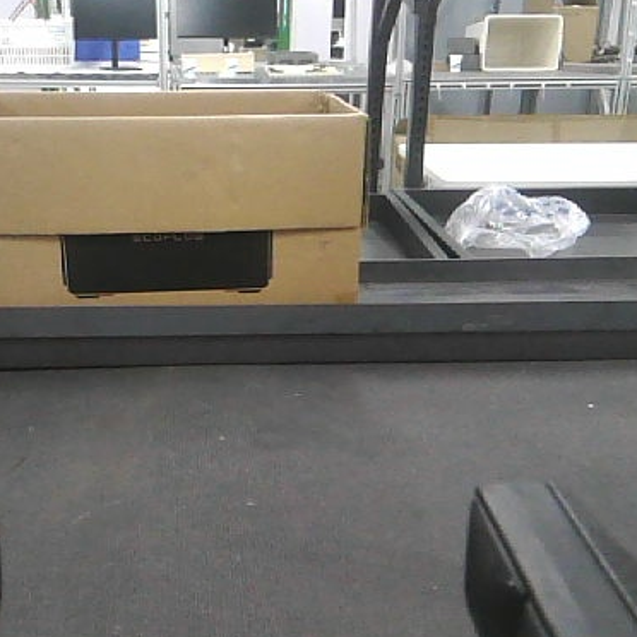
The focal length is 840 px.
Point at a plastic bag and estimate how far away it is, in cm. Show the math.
Pixel: (495, 220)
Endpoints: (455, 211), (585, 231)
Span in the image = √((585 - 455)² + (231 - 211)²) = 132 px
Real span ≈ 24.9 cm
Depth = focal length × real span / span in the image = 840 × 24.9 / 132 = 158.5 cm
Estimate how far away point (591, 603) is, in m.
0.081
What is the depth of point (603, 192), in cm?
195.5
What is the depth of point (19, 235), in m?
0.926
